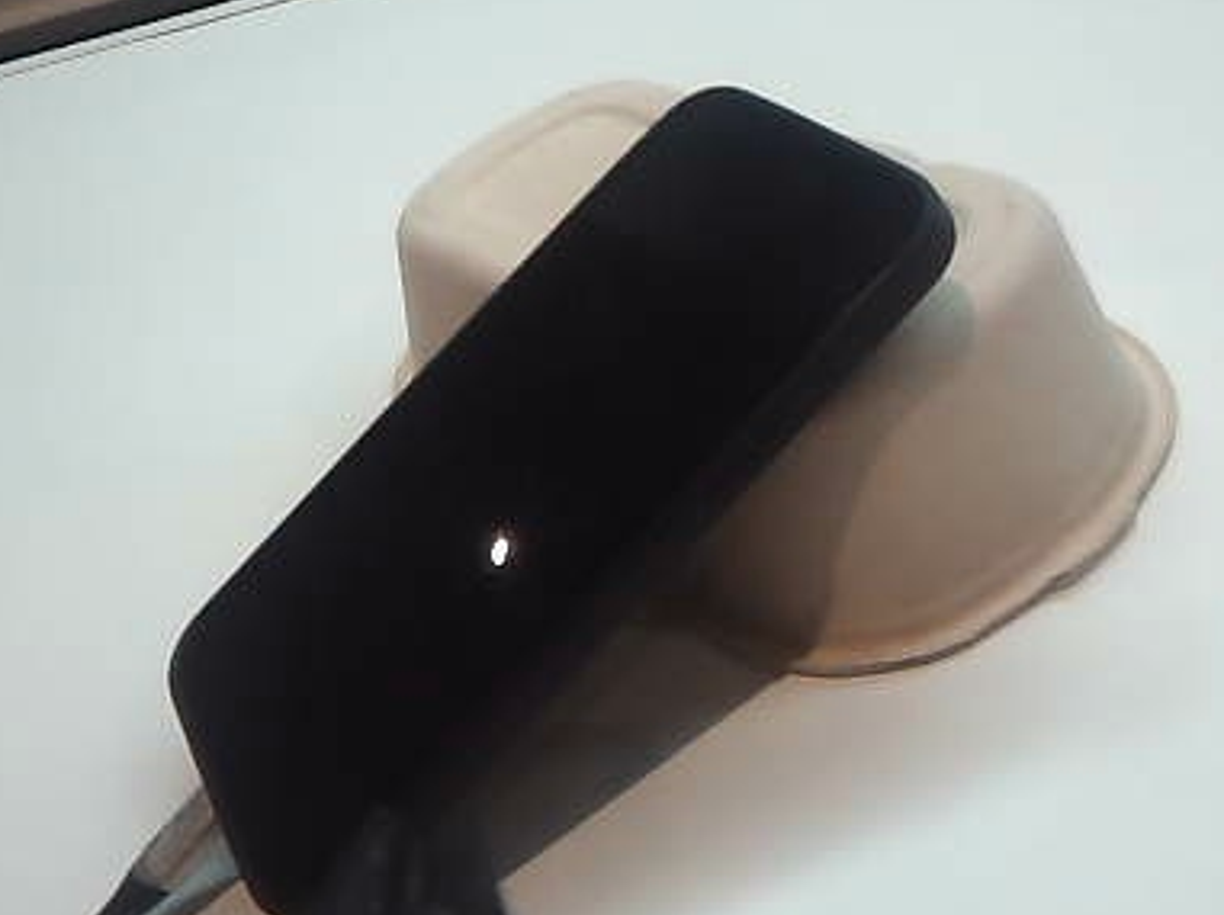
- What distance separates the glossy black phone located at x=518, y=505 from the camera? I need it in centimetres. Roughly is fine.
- 25 cm.
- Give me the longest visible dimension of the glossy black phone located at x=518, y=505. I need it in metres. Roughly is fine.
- 0.16 m.
